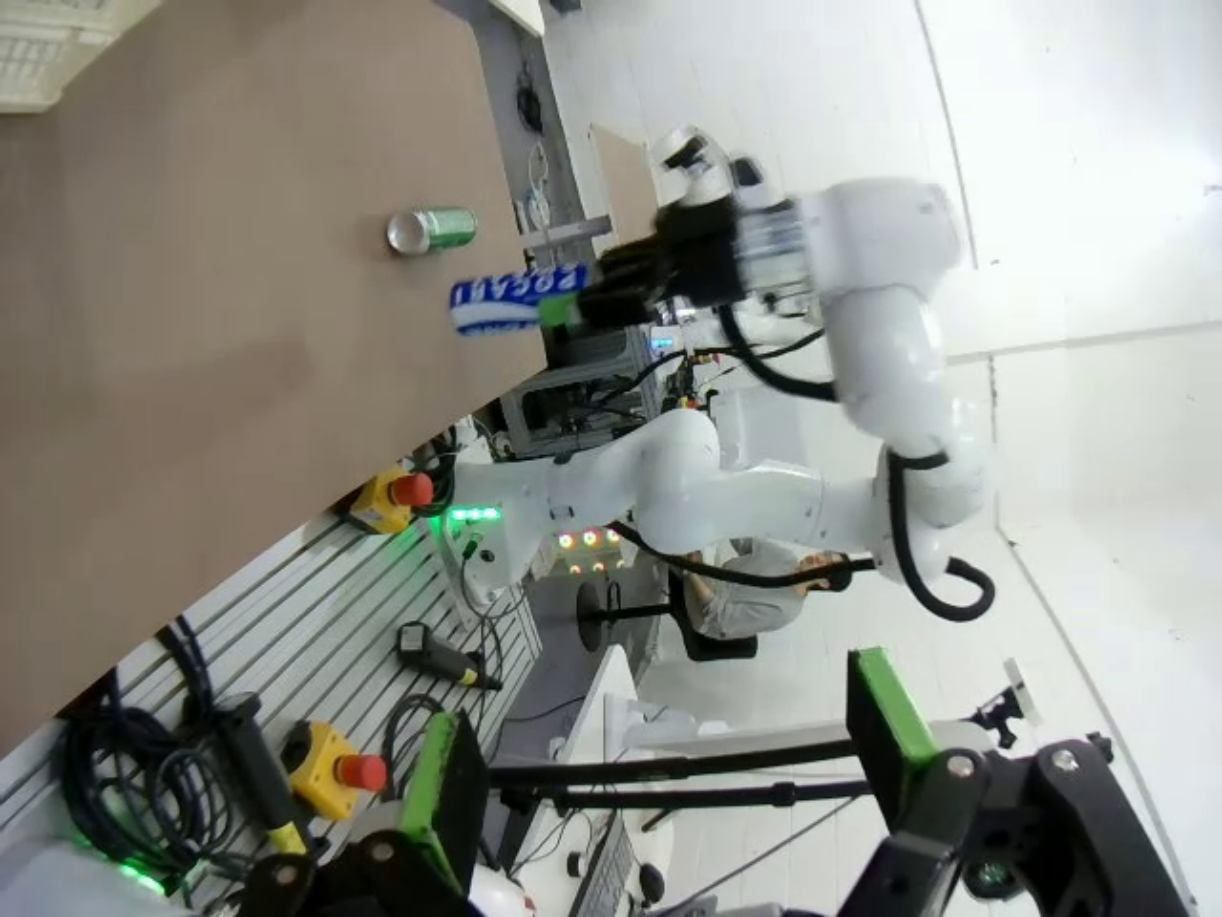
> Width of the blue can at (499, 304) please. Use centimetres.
4.7 centimetres
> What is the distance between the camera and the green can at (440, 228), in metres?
0.709 metres
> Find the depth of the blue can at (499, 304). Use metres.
0.583 metres
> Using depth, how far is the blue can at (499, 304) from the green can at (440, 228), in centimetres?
19.6 centimetres
